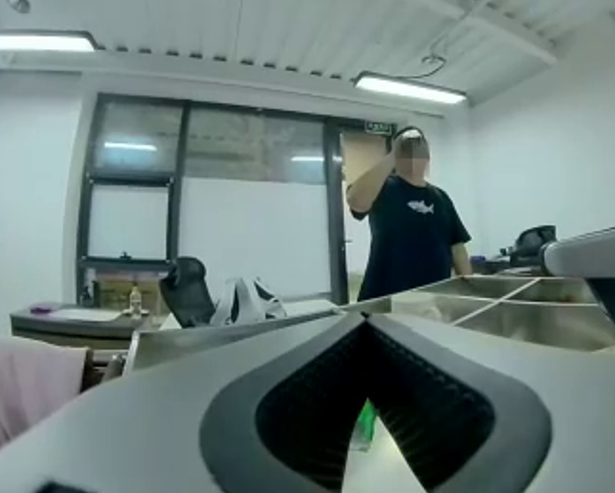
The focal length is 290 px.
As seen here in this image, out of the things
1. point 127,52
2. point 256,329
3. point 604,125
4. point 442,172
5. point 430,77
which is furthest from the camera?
point 442,172

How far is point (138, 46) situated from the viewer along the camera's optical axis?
7.415 feet

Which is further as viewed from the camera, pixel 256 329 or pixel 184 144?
pixel 184 144

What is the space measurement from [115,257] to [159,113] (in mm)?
1518

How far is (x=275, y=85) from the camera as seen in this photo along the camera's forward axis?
2.747 metres

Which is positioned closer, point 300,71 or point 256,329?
point 256,329

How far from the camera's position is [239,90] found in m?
2.876

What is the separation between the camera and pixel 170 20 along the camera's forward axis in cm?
191.7

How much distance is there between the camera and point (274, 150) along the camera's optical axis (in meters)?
3.192

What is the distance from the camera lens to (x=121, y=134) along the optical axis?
2718 mm

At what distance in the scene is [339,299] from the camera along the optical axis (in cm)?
331.3

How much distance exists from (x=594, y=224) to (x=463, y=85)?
92.12 inches

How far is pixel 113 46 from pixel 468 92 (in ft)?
14.006

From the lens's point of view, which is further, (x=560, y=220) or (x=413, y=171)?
(x=560, y=220)

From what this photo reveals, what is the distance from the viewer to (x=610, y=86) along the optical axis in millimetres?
1503

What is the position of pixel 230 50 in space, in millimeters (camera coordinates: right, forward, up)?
(-838, 2397, 1827)

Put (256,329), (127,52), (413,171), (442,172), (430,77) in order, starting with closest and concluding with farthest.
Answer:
(256,329) < (413,171) < (127,52) < (430,77) < (442,172)

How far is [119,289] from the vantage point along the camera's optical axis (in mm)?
2764

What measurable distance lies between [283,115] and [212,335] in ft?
10.480

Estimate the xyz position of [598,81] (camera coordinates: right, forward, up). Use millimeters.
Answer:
(2814, 1591, 1468)

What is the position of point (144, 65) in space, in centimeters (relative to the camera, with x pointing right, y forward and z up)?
(-169.3, 237.6, 163.2)

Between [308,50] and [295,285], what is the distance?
246.4 centimetres

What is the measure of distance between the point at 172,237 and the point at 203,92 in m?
1.533
